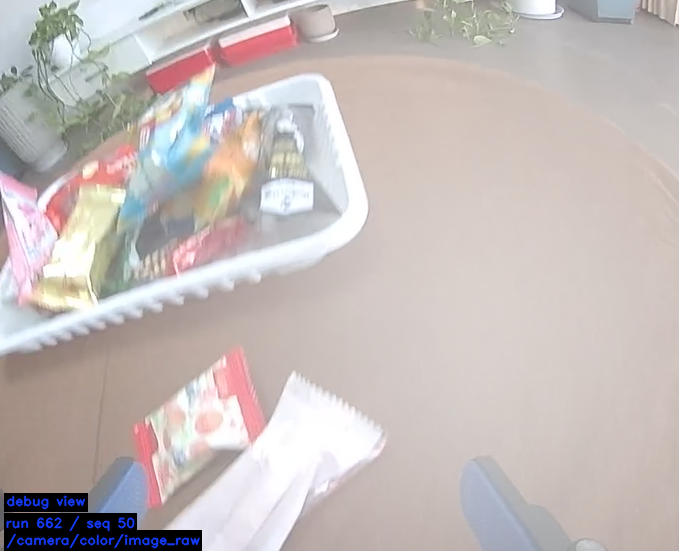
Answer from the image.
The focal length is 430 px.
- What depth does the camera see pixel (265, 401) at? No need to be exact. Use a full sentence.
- The depth of pixel (265, 401) is 17 cm.
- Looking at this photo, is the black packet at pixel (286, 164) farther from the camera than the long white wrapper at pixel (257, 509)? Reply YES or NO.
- YES
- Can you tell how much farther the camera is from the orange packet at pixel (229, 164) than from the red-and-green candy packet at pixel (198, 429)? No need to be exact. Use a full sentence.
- The offset in depth of the orange packet at pixel (229, 164) relative to the red-and-green candy packet at pixel (198, 429) is 7 cm.
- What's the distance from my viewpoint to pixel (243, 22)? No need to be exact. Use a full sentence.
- The distance from the camera to pixel (243, 22) is 164 cm.
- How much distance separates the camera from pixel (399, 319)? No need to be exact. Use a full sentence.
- Measured from the camera, pixel (399, 319) is 18 cm away.
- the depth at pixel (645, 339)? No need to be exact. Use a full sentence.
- From the viewpoint of this photo, pixel (645, 339) is 15 cm away.
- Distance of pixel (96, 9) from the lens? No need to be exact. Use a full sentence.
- Pixel (96, 9) appears at a camera distance of 162 cm.
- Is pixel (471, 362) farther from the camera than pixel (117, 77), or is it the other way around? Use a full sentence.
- Given pixel (471, 362) and pixel (117, 77), the farther one from the lens is pixel (117, 77).
